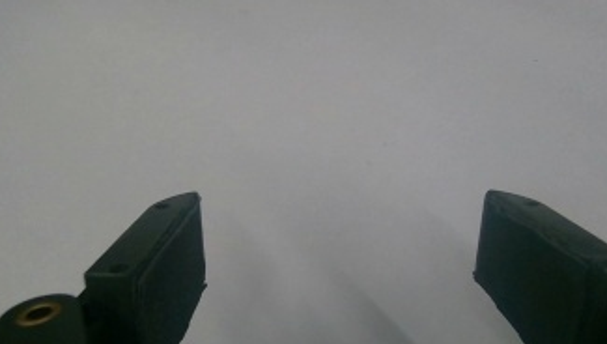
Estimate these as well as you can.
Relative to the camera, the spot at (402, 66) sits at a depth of 0.209 meters.
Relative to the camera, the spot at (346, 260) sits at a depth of 0.141 meters.
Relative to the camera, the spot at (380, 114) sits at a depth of 0.187 meters.
